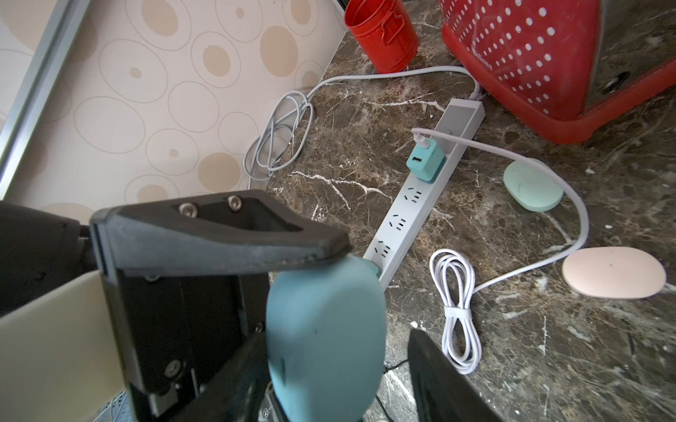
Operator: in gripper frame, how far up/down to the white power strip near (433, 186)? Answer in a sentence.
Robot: It's 1 inch down.
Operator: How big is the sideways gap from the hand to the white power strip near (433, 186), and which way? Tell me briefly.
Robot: Probably 5 inches right.
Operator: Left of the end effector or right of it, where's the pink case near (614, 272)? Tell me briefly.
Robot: Right.
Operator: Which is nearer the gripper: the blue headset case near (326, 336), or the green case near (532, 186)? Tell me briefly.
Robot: Looks like the blue headset case.
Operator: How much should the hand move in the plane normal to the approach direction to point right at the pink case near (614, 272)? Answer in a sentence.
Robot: Go 9 inches right and 2 inches down.
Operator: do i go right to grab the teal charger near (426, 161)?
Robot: Yes
